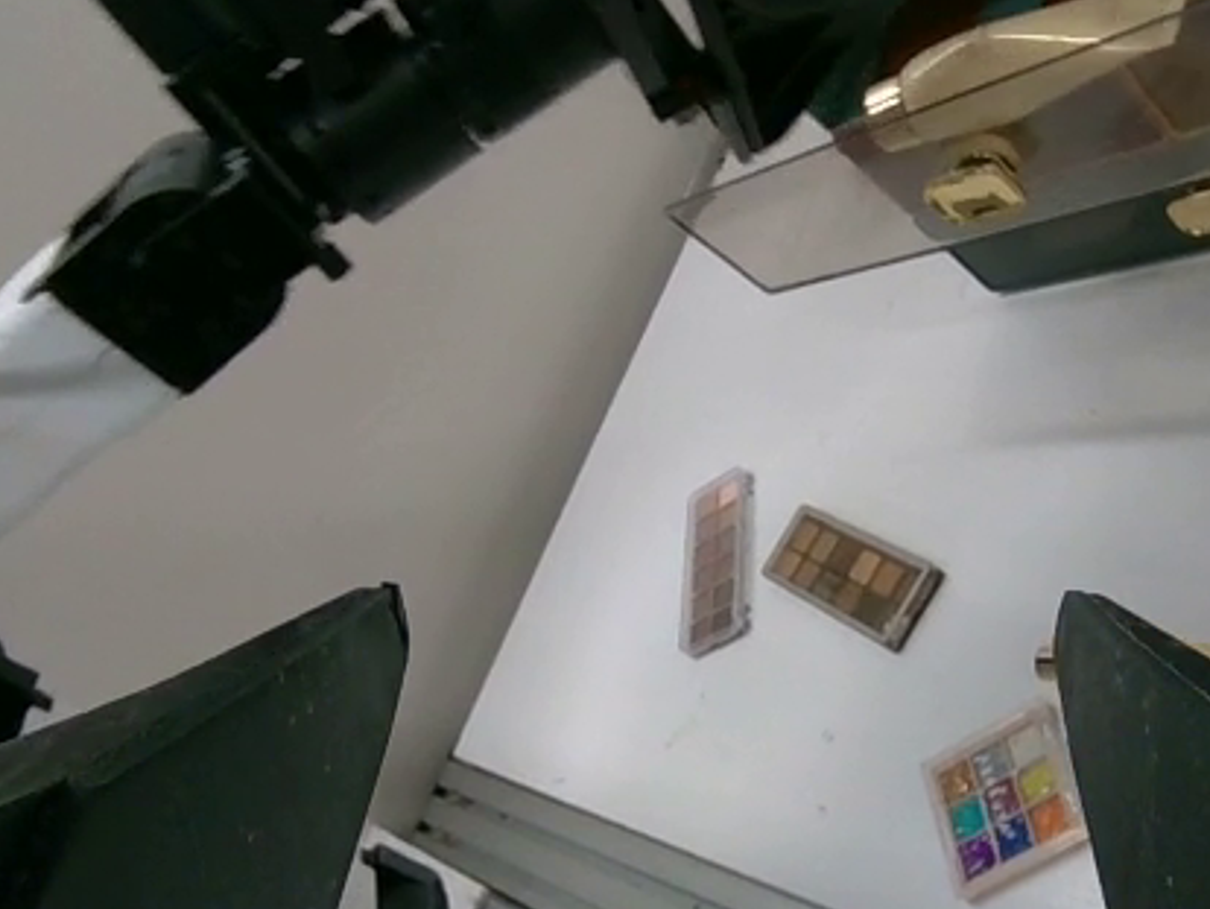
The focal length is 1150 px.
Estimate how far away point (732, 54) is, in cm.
36.0
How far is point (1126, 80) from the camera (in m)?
0.378
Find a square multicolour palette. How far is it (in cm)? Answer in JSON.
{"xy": [1006, 802], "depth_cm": 52.2}
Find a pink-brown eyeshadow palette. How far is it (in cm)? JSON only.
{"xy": [720, 524], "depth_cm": 78.1}
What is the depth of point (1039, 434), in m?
0.623
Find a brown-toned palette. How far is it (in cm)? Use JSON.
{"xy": [869, 583], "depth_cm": 64.8}
